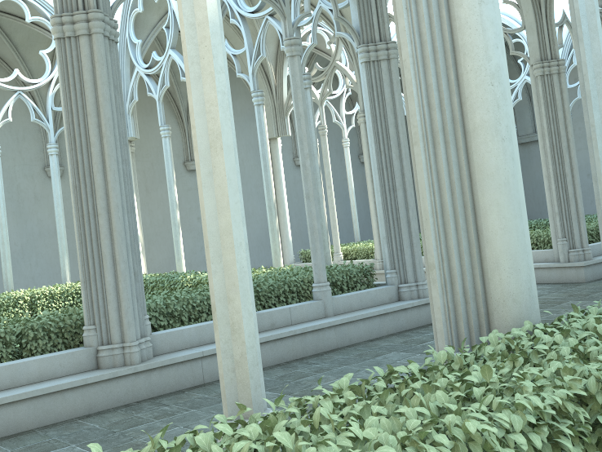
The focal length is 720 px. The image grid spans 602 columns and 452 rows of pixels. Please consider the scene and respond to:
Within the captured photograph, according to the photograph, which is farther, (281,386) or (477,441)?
(281,386)

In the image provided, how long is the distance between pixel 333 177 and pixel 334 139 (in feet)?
4.86

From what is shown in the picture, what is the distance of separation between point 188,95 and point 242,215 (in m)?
0.56

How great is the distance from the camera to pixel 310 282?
9930 mm

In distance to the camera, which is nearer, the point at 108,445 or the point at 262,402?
the point at 262,402

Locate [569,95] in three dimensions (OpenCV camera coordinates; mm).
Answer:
(9812, -4796, 26763)

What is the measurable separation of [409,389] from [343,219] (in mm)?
24785

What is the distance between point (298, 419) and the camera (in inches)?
104

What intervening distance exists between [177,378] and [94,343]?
94 cm

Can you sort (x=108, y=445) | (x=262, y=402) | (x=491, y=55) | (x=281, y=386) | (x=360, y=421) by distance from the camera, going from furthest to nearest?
(x=281, y=386) > (x=108, y=445) > (x=491, y=55) > (x=262, y=402) > (x=360, y=421)

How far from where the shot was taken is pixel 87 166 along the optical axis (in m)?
7.43

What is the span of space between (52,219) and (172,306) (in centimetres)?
1293

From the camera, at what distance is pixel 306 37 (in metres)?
22.8

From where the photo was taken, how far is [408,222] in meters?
10.4

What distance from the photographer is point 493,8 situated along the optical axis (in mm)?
3888

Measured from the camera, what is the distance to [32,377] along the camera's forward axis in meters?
6.94

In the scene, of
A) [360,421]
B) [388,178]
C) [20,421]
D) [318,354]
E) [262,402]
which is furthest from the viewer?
[388,178]

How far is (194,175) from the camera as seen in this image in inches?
916

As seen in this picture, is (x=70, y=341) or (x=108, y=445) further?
(x=70, y=341)

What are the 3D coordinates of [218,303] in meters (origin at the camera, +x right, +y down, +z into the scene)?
(-0.34, 0.32, 3.00)

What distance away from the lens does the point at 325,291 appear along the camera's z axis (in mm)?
9464

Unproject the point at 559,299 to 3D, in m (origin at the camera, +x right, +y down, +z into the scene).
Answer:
(3.97, 1.12, 11.38)

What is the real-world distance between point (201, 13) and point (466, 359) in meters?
1.92
